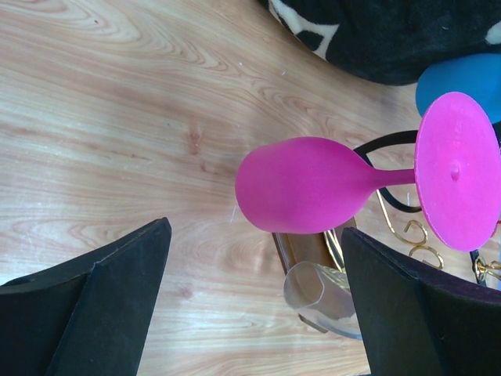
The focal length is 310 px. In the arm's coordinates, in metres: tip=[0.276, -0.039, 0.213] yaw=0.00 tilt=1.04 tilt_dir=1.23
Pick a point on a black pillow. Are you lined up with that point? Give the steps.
Black pillow: pixel (385, 42)
Where the gripper would land if lowered straight down: (160, 219)
Gap right in the image ≈ 0.190 m
Gap up in the image ≈ 0.188 m
Image right, in the arm's axes = (cos(yaw), sin(yaw)) = (cos(0.00), sin(0.00)) = (1.000, 0.000)
Image up, in the arm's axes = (-sin(yaw), cos(yaw)) = (0.000, 1.000)
Move = gap right × image right + gap up × image up = 0.190 × (1.000, 0.000) + 0.188 × (0.000, 1.000) = (0.190, 0.188) m
Goal = tip + move = (0.276, -0.039) + (0.190, 0.188) = (0.466, 0.149) m
Length of the move = √(0.190² + 0.188²) = 0.267 m
Lined up (within 0.02 m)? 0.267 ≥ 0.02, so no
